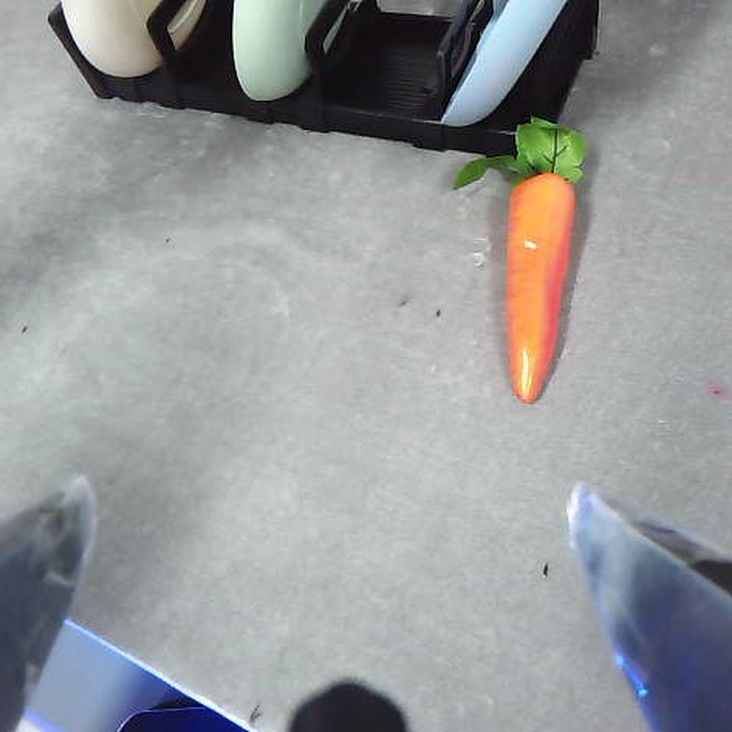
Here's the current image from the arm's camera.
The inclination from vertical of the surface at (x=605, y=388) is 90°.
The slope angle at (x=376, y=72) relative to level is 4°.
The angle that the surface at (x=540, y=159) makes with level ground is 39°.
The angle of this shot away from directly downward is 30°.
